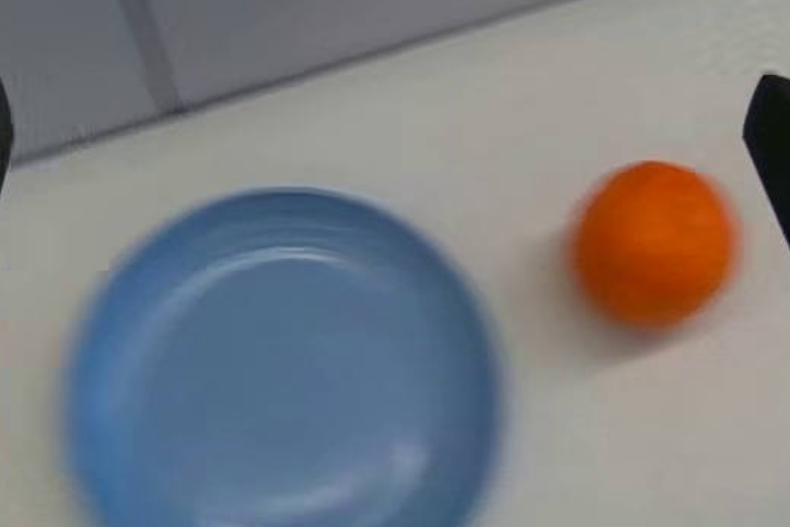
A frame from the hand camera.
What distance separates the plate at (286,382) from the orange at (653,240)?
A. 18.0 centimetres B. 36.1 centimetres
A

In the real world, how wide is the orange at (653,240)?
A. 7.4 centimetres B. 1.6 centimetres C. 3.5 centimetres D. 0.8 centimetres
A

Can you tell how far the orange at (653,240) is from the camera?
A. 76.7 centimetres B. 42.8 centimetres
B

